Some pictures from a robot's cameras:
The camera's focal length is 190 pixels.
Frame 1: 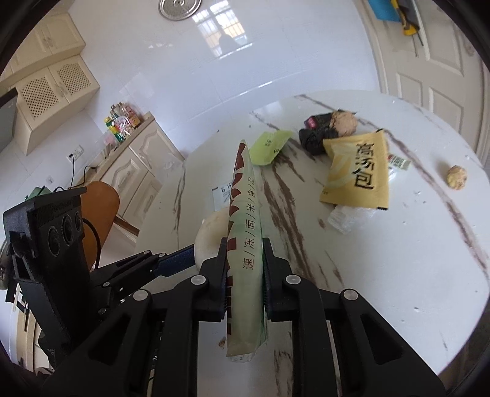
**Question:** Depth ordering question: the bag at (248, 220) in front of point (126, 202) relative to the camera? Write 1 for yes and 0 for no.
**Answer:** 1

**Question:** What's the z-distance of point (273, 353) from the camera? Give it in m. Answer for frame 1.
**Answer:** roughly 0.107m

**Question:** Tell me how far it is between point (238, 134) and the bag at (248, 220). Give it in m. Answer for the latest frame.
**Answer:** roughly 0.322m

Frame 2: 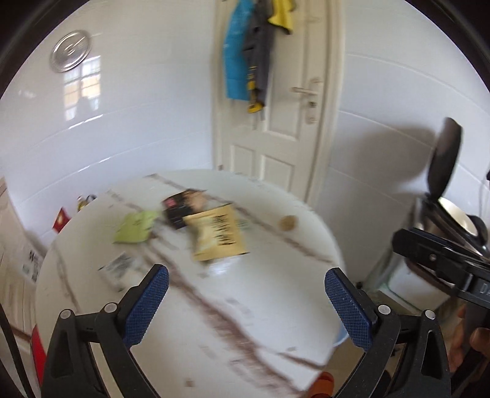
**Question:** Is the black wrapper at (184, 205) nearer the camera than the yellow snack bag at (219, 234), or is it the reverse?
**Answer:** the yellow snack bag

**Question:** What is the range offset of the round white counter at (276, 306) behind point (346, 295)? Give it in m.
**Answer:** roughly 0.160m

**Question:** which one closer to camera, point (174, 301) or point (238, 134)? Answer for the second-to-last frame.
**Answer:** point (174, 301)

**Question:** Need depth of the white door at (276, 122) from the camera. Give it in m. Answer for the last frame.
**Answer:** roughly 1.090m

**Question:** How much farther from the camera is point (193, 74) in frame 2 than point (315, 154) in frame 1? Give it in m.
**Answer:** 0.938m

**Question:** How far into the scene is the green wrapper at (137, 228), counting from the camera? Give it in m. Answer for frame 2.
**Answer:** roughly 0.351m

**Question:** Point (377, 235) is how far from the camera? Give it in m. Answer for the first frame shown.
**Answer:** roughly 0.129m

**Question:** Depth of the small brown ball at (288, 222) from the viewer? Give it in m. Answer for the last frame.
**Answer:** roughly 0.385m

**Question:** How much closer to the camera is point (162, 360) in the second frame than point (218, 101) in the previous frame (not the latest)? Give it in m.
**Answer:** 1.064m

